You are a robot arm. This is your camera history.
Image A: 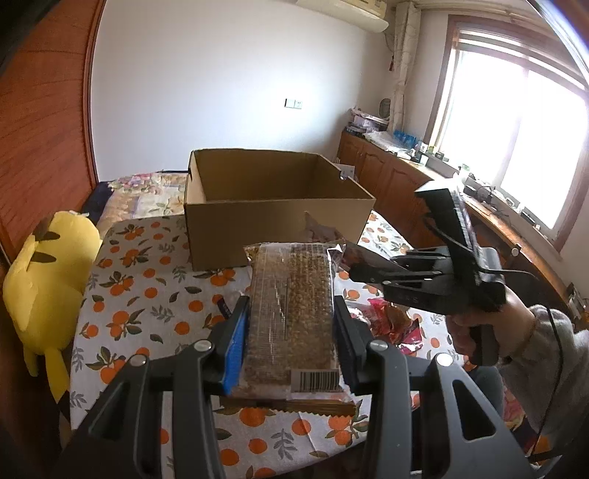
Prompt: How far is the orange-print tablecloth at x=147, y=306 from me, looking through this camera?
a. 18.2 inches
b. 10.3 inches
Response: b

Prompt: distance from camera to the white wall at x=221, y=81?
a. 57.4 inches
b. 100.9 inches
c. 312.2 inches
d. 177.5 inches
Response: a

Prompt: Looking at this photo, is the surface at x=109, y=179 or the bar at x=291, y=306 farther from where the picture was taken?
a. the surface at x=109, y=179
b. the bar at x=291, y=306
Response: a

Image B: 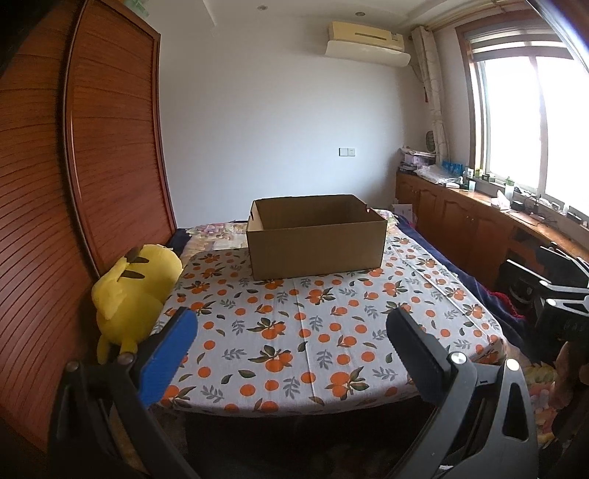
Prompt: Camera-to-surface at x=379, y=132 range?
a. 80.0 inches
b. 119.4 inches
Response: a

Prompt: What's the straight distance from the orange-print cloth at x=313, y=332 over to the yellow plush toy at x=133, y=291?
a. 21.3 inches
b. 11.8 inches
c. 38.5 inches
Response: a

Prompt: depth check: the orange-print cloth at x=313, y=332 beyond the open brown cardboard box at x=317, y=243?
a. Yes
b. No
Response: b

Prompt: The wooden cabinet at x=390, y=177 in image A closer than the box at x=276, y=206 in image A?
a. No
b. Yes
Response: a

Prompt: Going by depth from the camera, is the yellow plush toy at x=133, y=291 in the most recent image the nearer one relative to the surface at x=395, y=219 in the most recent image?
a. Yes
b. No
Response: a

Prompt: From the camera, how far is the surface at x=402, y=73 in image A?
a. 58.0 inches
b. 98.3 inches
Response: a

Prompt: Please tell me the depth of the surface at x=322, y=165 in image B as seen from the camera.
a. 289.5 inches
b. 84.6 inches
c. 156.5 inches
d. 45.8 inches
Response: b

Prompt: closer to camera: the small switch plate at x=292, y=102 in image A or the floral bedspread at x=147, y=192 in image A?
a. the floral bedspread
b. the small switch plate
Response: a

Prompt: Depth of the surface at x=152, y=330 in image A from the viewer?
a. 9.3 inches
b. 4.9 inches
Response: a

